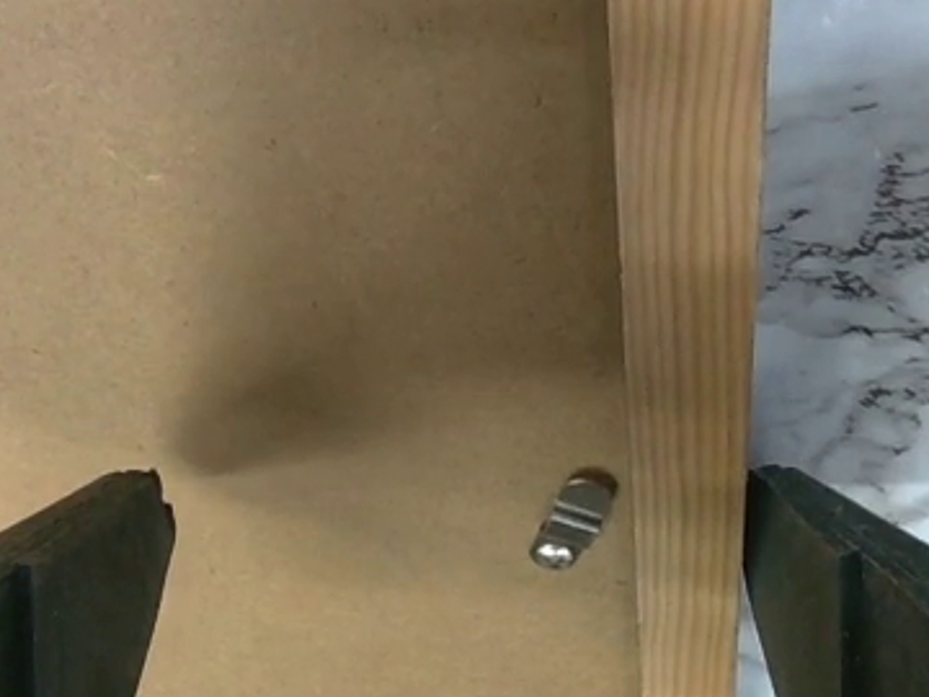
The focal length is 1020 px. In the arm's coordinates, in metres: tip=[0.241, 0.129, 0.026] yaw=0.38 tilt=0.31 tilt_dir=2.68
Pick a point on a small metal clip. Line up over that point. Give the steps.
Small metal clip: at (584, 502)
Where the gripper would land: (462, 458)
Gap right in the image: about 0.018 m
Gap up in the image: about -0.005 m
Image right, in the arm's axes = (cos(yaw), sin(yaw)) = (cos(0.38), sin(0.38)) = (0.929, 0.371)
Image up, in the arm's axes = (-sin(yaw), cos(yaw)) = (-0.371, 0.929)
Move = gap right * image right + gap up * image up = 0.018 * (0.929, 0.371) + (-0.005) * (-0.371, 0.929) = (0.019, 0.002) m
Target = tip + move = (0.241, 0.129) + (0.019, 0.002) = (0.260, 0.131) m
Length of the move = sqrt(0.019^2 + 0.002^2) = 0.019 m
Lined up before moving (within 0.02 m)? 0.019 < 0.02, so yes
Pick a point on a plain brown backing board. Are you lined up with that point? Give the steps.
Plain brown backing board: at (138, 107)
Where the gripper would land: (462, 458)
Gap right in the image: about -0.043 m
Gap up in the image: about 0.053 m
Image right, in the arm's axes = (cos(yaw), sin(yaw)) = (cos(0.38), sin(0.38)) = (0.929, 0.371)
Image up, in the arm's axes = (-sin(yaw), cos(yaw)) = (-0.371, 0.929)
Move = gap right * image right + gap up * image up = -0.043 * (0.929, 0.371) + 0.053 * (-0.371, 0.929) = (-0.060, 0.033) m
Target = tip + move = (0.241, 0.129) + (-0.060, 0.033) = (0.181, 0.162) m
Length of the move = sqrt((-0.060)^2 + 0.033^2) = 0.068 m
Lined up (within 0.02 m)? 0.068 >= 0.02, so no
